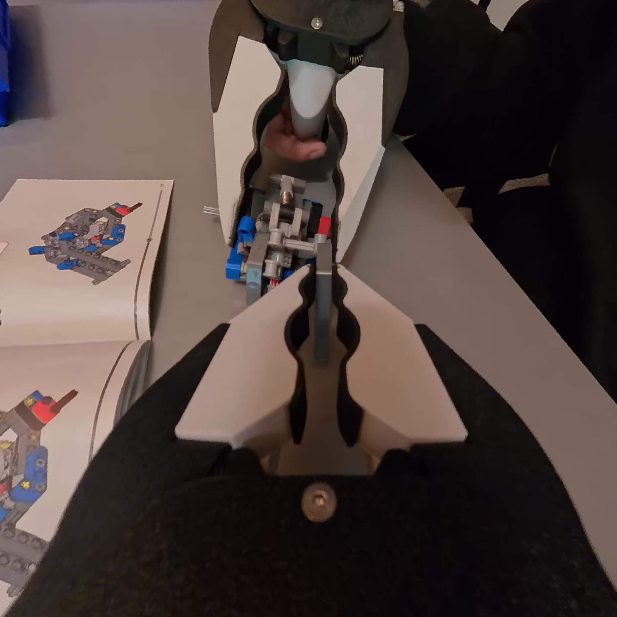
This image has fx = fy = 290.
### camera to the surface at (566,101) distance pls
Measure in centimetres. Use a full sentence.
The surface at (566,101) sits 23.4 centimetres from the camera.

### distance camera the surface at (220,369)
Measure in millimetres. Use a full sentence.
From the viewpoint of this photo, the surface at (220,369) is 82 millimetres away.

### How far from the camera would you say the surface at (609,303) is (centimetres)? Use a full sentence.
The distance between the lens and the surface at (609,303) is 19.1 centimetres.

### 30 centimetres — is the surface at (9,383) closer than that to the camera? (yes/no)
yes

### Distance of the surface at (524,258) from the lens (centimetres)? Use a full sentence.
The surface at (524,258) sits 24.6 centimetres from the camera.

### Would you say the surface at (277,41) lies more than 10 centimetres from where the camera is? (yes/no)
yes

